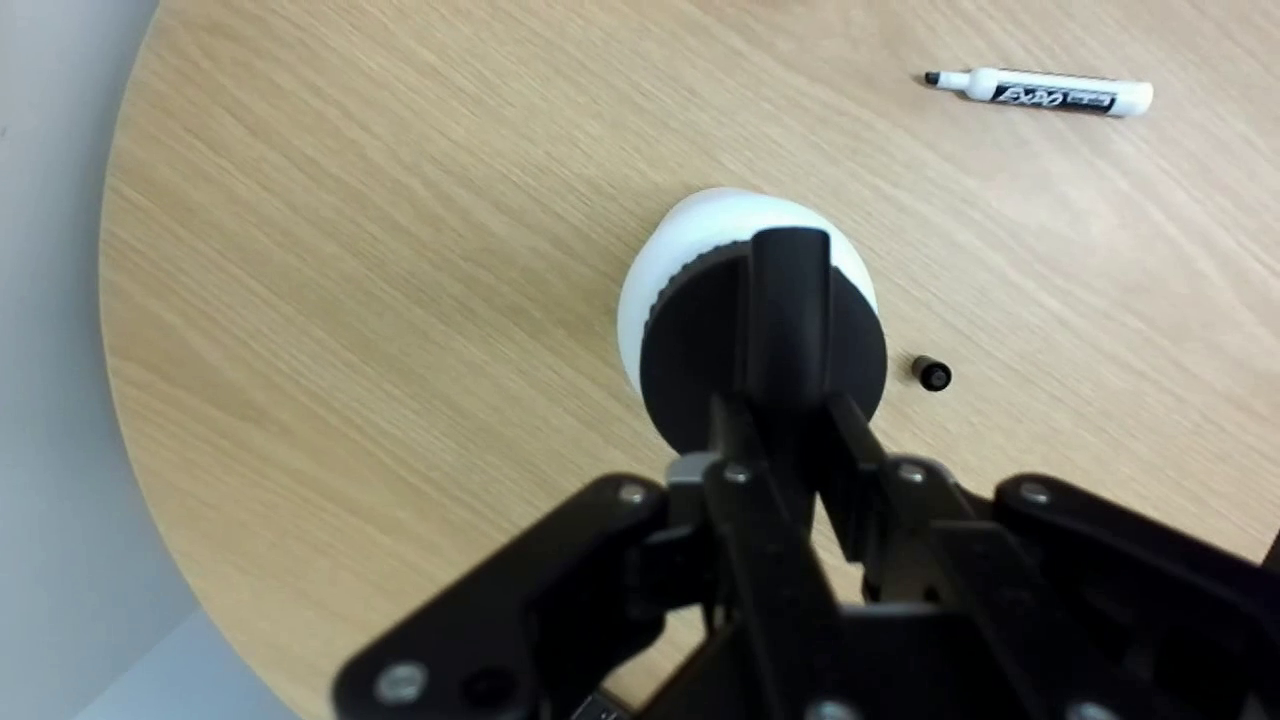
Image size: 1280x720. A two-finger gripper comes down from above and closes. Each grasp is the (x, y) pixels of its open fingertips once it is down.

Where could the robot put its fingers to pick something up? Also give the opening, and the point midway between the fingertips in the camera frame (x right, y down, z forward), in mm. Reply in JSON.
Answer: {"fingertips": [[1020, 128], [1038, 49]], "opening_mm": 41, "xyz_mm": [211, -150, 404]}

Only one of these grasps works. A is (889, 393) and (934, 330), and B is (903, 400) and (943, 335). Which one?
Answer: B

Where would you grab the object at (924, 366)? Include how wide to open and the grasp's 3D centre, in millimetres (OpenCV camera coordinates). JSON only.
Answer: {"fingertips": [[905, 394], [952, 347]], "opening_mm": 39, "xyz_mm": [172, 5, 446]}

